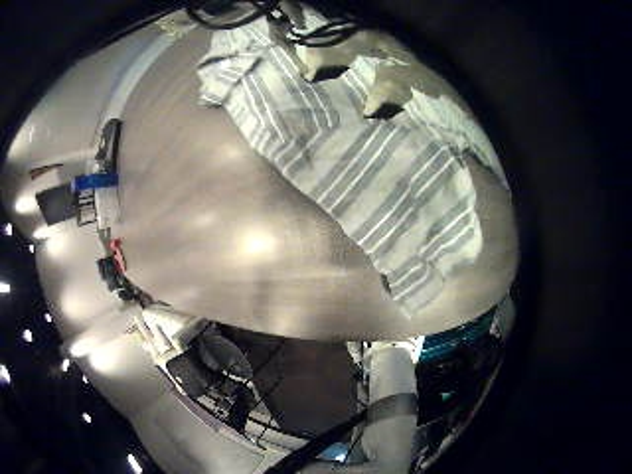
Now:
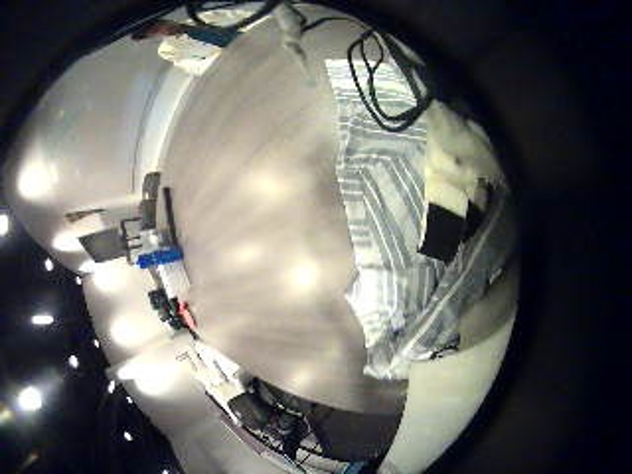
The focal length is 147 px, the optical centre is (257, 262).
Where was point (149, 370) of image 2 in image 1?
[100, 343]
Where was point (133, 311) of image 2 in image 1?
[83, 280]
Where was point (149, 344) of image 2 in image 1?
[99, 316]
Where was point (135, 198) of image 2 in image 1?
[93, 151]
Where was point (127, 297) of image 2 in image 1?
[78, 265]
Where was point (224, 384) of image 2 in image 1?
[169, 351]
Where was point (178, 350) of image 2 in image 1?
[128, 322]
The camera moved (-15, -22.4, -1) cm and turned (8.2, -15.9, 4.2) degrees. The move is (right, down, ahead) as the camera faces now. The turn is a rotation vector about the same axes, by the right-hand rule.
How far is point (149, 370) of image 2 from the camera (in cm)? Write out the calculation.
In image 1: (100, 343)
Lens distortion: too large to triangulate
Depth ≈ 282.7 cm
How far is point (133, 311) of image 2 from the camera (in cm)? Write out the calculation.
In image 1: (83, 280)
Lens distortion: too large to triangulate
Depth ≈ 349.6 cm
